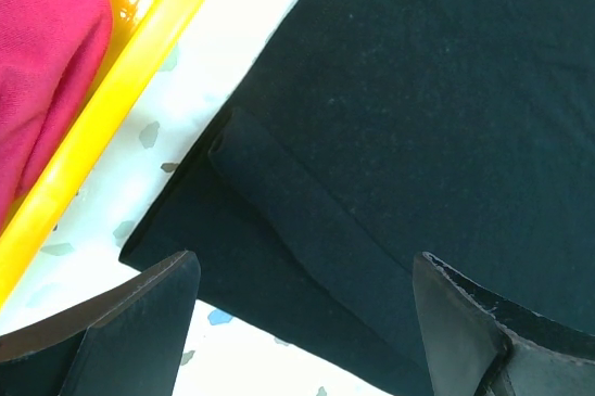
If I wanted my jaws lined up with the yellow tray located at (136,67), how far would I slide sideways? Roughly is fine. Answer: Left 2 in
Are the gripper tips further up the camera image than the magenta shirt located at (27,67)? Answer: No
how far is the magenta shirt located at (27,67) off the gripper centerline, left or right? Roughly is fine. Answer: Left 3 in
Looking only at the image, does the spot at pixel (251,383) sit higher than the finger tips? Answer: No
